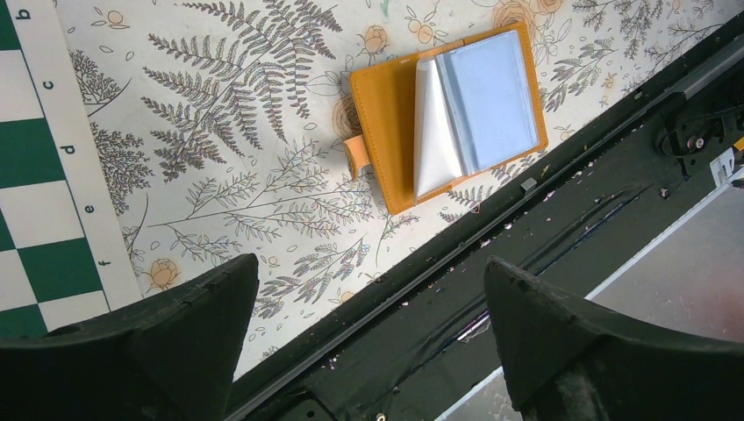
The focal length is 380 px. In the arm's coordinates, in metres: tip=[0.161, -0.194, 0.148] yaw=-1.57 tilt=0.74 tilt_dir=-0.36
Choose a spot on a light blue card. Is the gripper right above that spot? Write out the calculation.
Light blue card: pixel (490, 95)
Going straight down, the gripper lands at: (313, 206)
Gap right in the picture ≈ 0.136 m
Gap up in the picture ≈ 0.083 m
Picture right, in the arm's axes = (cos(yaw), sin(yaw)) = (cos(-1.57), sin(-1.57)) = (0.001, -1.000)
Picture up, in the arm's axes = (-sin(yaw), cos(yaw)) = (1.000, 0.001)
Move = gap right * picture right + gap up * picture up = 0.136 * (0.001, -1.000) + 0.083 * (1.000, 0.001) = (0.083, -0.136) m
Target = tip + move = (0.161, -0.194) + (0.083, -0.136) = (0.244, -0.330) m
Length of the move = sqrt(0.083^2 + (-0.136)^2) = 0.159 m
Lined up (within 0.02 m)? 0.159 >= 0.02, so no
